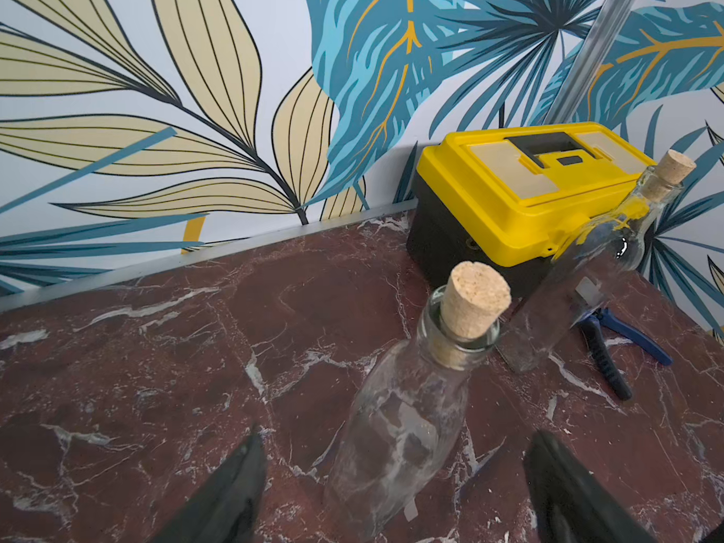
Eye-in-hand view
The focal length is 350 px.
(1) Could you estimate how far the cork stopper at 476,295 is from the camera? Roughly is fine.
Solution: 123 millimetres
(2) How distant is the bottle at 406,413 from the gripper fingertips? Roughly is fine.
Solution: 75 millimetres
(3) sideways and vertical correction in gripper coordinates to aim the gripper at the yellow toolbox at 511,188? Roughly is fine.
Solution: right 121 millimetres; down 30 millimetres
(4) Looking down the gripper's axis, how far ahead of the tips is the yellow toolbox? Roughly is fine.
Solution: 296 millimetres
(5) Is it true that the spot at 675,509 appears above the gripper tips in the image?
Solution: no
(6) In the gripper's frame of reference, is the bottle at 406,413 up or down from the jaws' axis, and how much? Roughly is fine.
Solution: down 53 millimetres
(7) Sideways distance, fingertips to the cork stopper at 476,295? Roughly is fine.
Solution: right 28 millimetres
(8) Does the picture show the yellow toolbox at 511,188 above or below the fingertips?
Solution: above
